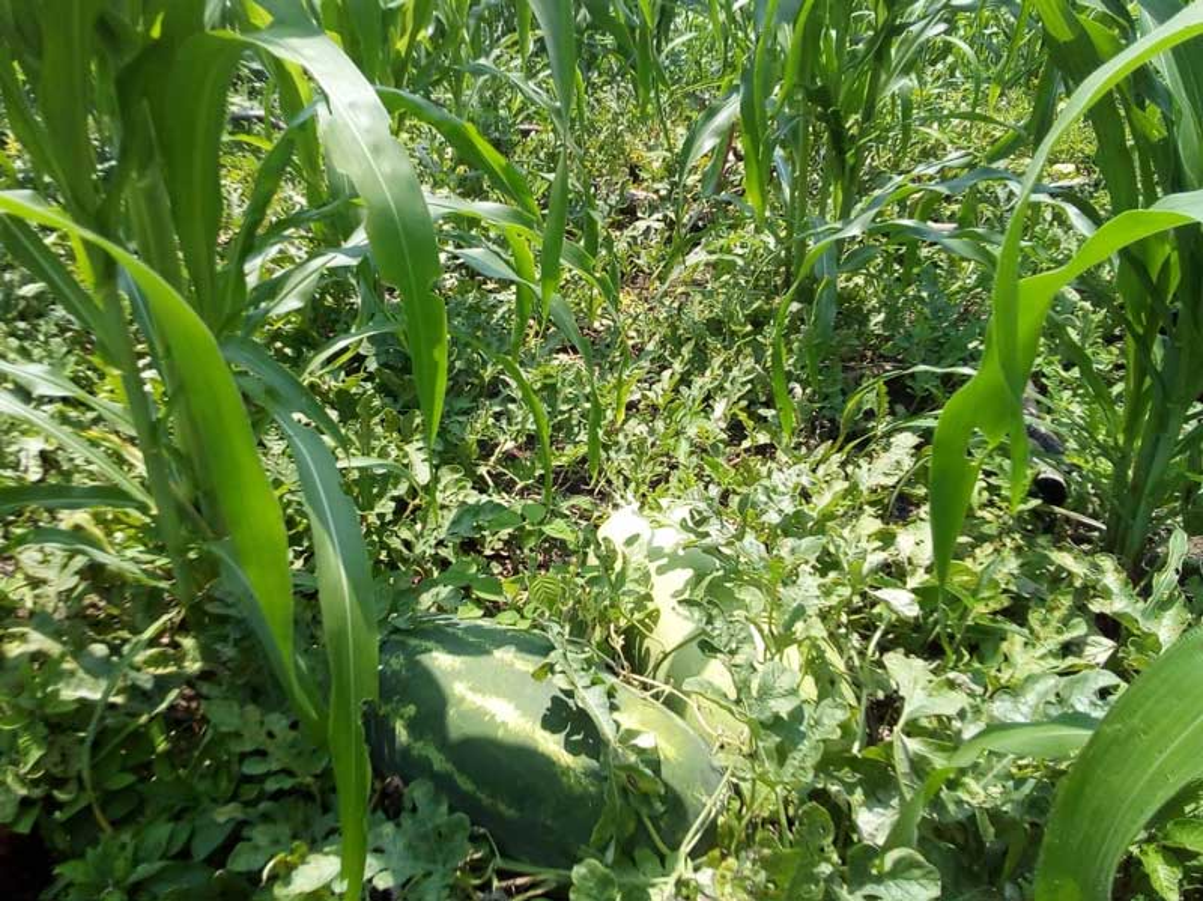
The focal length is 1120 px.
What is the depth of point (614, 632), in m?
1.31
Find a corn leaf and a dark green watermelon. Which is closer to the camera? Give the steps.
Corn leaf: at (378, 193), depth: about 92.2 cm
Dark green watermelon: at (518, 740), depth: about 112.4 cm
Compare the depths: 92.2 < 112.4
Closer: corn leaf
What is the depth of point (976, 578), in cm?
129.6
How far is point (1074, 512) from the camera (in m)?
1.57
